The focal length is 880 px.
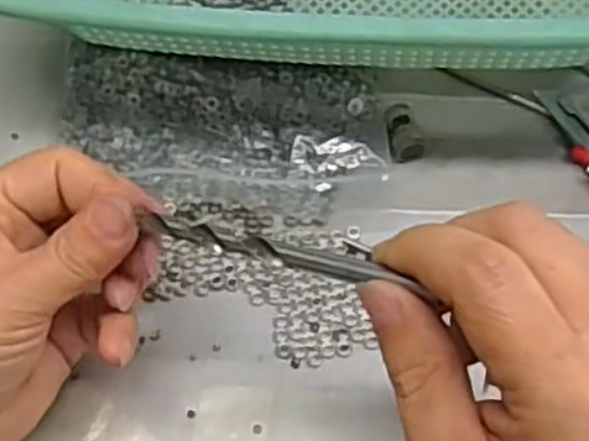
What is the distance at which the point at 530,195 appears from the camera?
1.184ft

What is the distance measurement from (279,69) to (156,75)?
2.09 inches

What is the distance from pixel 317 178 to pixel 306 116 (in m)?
0.031

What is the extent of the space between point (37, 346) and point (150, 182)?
11.0 centimetres

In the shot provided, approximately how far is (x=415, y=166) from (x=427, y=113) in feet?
0.096

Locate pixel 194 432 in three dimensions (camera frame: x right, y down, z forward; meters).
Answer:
(-0.036, 0.078, 0.318)

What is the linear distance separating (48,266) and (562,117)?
22.5cm

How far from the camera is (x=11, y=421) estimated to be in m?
0.283

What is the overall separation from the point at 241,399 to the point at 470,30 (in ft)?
0.508

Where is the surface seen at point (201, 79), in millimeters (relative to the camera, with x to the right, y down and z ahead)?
(-41, -61, 388)

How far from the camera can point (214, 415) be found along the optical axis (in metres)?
0.321

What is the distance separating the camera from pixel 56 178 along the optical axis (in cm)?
28.0

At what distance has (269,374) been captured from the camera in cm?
32.8

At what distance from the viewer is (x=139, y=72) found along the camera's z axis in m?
0.385

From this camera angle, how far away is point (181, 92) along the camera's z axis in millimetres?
385

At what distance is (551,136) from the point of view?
0.373 m

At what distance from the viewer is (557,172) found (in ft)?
1.195

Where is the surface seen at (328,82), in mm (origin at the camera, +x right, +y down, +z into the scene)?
(15, -60, 385)
